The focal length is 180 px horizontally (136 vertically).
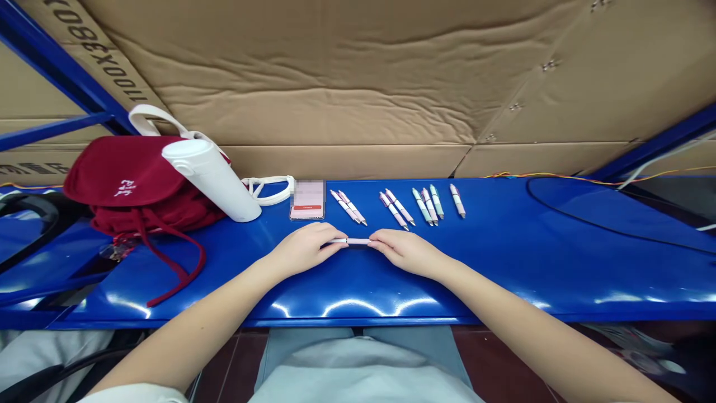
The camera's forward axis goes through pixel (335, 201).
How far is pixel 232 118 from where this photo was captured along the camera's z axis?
364 mm

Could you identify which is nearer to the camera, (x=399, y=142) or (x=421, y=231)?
(x=421, y=231)

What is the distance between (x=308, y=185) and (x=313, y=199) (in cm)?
6.5

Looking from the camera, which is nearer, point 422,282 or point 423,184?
point 422,282

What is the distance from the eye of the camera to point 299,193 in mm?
447

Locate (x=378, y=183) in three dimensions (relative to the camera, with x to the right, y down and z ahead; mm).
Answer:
(117, -66, 475)

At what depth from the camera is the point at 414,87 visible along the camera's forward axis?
322 mm

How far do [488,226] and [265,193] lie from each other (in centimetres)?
52.9

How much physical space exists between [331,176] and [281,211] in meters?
0.185

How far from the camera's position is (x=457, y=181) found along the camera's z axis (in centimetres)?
50.0

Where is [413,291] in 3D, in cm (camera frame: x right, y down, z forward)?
(11.9, 17.9, 26.9)

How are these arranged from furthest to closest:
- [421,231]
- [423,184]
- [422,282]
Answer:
[423,184] > [421,231] > [422,282]

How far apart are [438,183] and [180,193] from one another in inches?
22.78

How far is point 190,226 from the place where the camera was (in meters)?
0.338

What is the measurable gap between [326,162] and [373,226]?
9.69 inches

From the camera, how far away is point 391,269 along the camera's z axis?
0.948 ft

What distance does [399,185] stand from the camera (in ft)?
1.540

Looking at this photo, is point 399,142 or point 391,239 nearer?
point 391,239

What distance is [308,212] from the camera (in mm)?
394

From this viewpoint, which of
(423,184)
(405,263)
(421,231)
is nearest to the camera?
(405,263)

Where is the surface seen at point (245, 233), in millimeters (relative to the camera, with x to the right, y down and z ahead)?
(-182, 84, 360)

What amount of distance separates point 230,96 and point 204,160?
200 mm

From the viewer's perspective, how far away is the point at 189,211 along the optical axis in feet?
1.052
